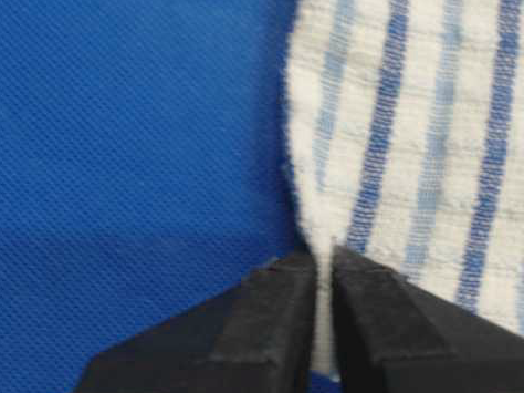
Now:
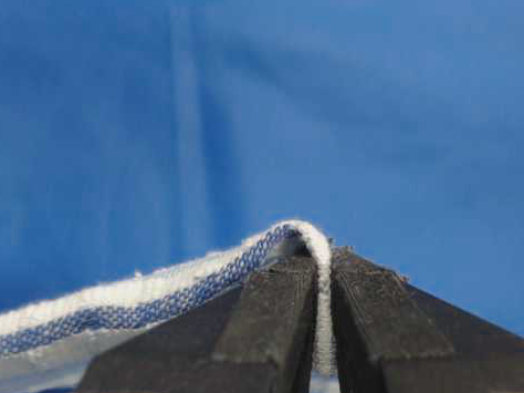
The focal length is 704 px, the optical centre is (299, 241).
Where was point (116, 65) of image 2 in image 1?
out of view
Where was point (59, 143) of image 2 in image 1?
out of view
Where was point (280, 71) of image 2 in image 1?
out of view
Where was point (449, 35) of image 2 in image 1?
out of view
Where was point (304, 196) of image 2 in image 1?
out of view
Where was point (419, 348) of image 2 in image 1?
on the gripper
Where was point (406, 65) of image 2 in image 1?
out of view
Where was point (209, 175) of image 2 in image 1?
out of view
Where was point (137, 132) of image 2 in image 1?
out of view
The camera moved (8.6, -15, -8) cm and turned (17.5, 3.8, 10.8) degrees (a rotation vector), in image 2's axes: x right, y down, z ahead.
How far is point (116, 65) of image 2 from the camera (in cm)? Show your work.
In image 1: out of view, so can't triangulate
Depth by eye ≈ 34.0 cm
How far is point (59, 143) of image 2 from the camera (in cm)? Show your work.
In image 1: out of view, so can't triangulate
Depth by eye ≈ 32.4 cm
